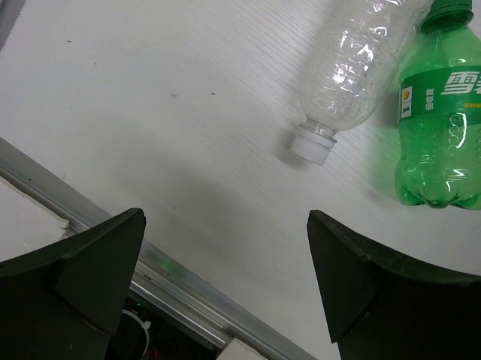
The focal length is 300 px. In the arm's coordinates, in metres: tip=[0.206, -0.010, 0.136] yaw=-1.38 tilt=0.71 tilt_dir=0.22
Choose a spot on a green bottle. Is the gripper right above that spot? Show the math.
Green bottle: pixel (438, 172)
Where the gripper would land: (233, 176)
Gap right in the image ≈ 0.148 m
Gap up in the image ≈ 0.014 m
Image right, in the arm's axes = (cos(yaw), sin(yaw)) = (cos(-1.38), sin(-1.38)) = (0.190, -0.982)
Image up, in the arm's axes = (-sin(yaw), cos(yaw)) = (0.982, 0.190)
Move = gap right × image right + gap up × image up = 0.148 × (0.190, -0.982) + 0.014 × (0.982, 0.190) = (0.042, -0.143) m
Target = tip + move = (0.206, -0.010) + (0.042, -0.143) = (0.248, -0.153) m
Length of the move = √(0.042² + (-0.143)²) = 0.149 m
Lined up (within 0.02 m)? 0.149 ≥ 0.02, so no
